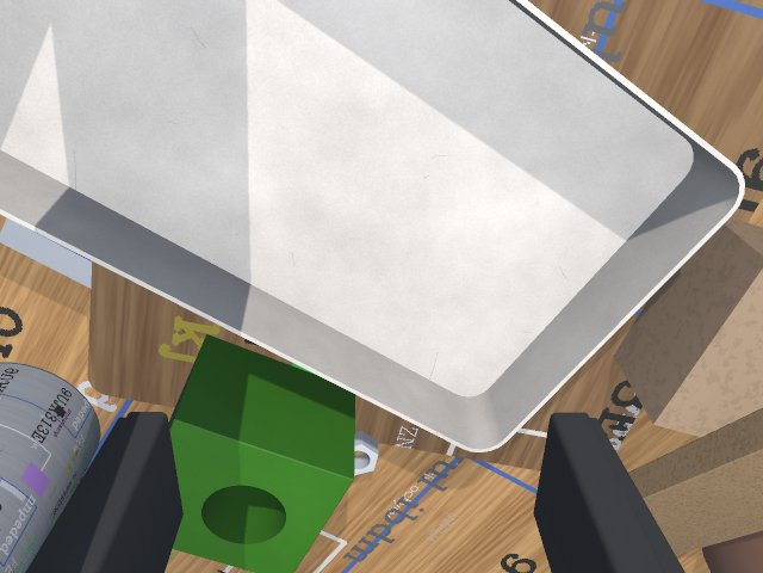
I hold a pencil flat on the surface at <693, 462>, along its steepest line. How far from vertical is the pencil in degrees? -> 0 degrees
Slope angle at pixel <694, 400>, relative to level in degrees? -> 0 degrees
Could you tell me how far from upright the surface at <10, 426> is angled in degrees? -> 0 degrees
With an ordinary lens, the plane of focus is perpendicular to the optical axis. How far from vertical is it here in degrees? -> 61 degrees
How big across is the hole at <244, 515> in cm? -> 4 centimetres
